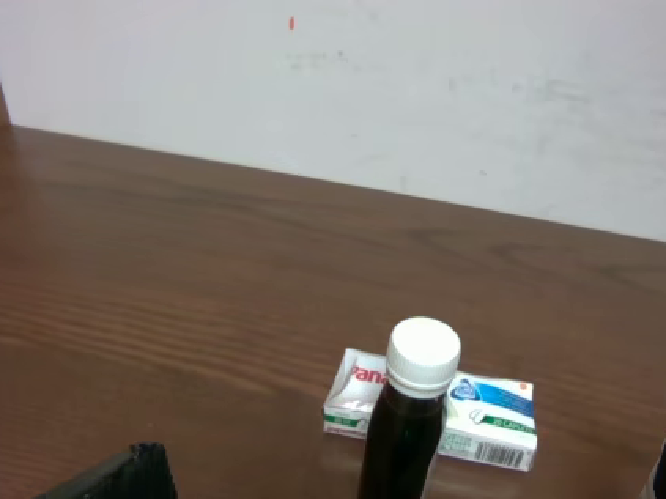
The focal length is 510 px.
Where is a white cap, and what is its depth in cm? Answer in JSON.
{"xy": [424, 347], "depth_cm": 20.9}
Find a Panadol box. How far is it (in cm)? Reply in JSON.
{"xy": [490, 435], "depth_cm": 28.1}
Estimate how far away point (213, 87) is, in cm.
58.9
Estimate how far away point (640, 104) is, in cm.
53.3
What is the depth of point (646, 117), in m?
0.54
